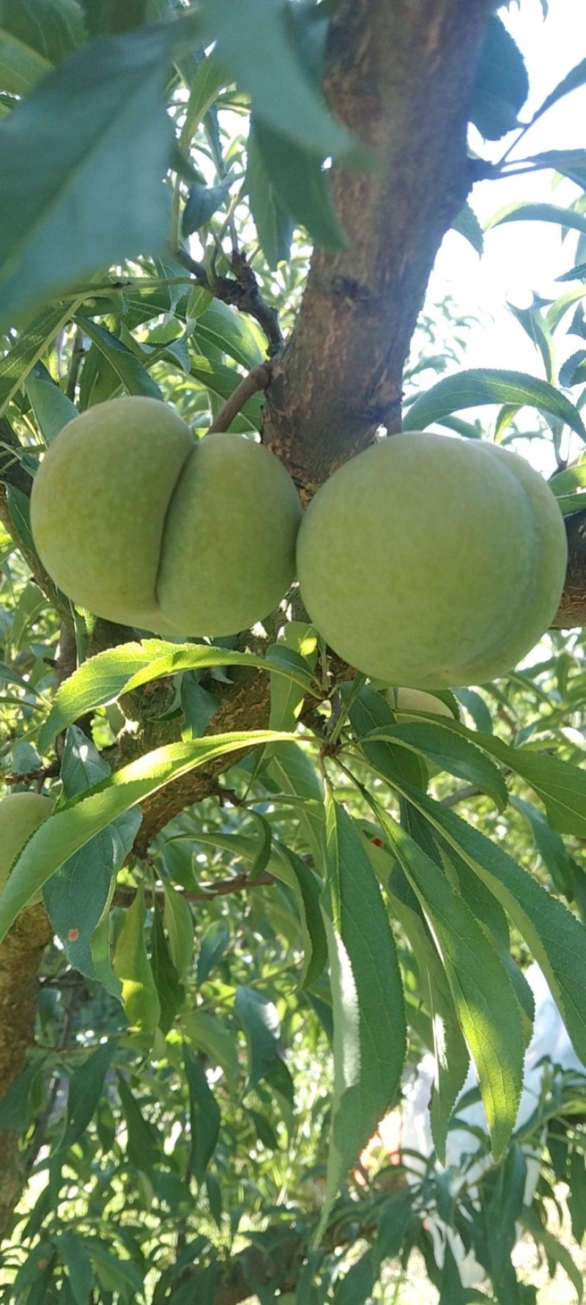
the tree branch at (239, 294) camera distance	35.9 centimeters
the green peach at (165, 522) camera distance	32.8 centimeters
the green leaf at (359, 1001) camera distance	29.3 centimeters
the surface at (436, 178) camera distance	28.1 centimeters
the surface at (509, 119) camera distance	31.0 centimeters
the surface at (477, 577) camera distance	29.5 centimeters
